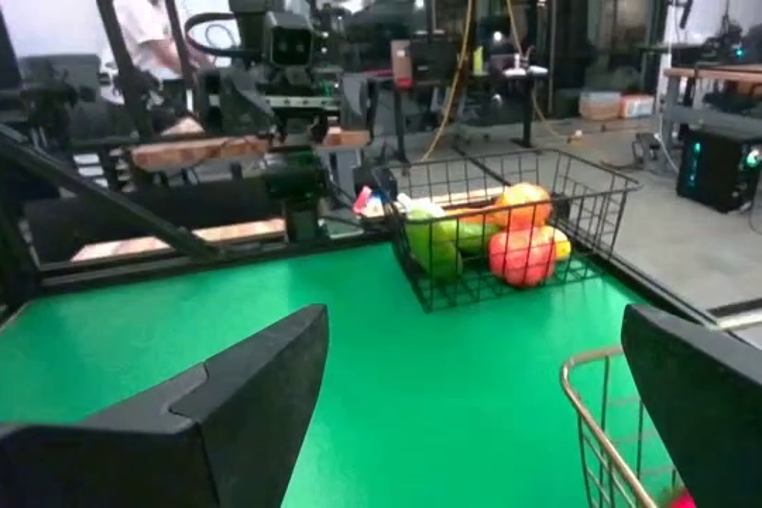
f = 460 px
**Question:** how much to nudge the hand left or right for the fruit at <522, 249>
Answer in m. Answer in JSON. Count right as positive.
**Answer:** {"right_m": 0.07}

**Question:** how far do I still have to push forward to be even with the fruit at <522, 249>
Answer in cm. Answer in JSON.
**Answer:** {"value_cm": 38}

